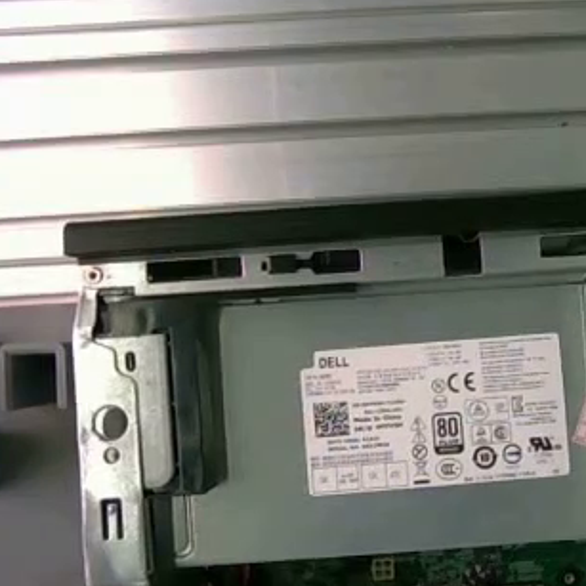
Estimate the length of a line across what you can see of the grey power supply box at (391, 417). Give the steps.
True size ≈ 7.5 cm
Edges: (383, 293), (400, 548)
Size in the image = √((400 − 383)² + (548 − 293)²) = 256 px
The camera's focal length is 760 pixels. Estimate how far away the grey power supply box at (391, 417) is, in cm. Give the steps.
Depth = focal length × true size / size in the image = 760 × 7.5 / 256 = 22.3 cm
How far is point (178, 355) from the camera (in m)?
0.212
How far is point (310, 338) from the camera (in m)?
0.222
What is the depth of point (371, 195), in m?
0.383
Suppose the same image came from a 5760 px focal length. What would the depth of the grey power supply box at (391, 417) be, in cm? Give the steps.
Depth = focal length × true size / size in the image = 5760 × 7.5 / 256 = 168.8 cm
